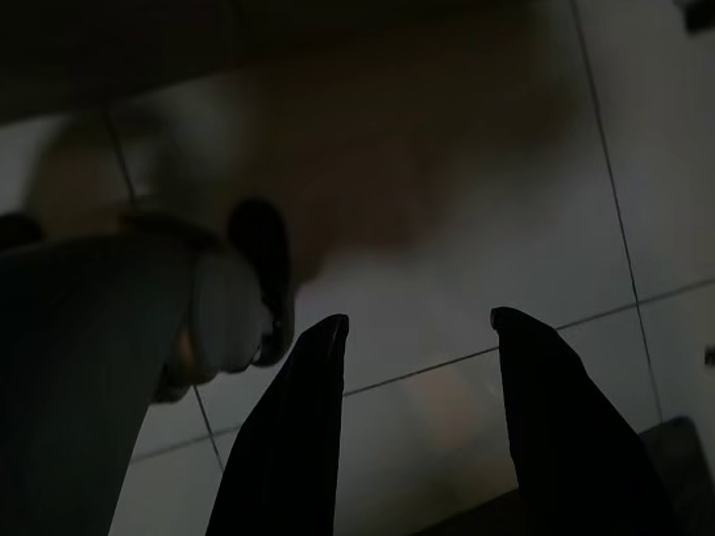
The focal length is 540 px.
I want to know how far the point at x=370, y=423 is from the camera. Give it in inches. 25.1 inches
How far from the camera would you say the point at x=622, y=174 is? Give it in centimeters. 62.2 centimeters
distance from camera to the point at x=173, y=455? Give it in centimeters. 61.8 centimeters
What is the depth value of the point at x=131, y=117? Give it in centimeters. 56.5 centimeters
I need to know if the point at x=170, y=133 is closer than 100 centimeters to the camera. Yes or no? yes
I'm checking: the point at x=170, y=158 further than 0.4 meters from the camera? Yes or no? yes
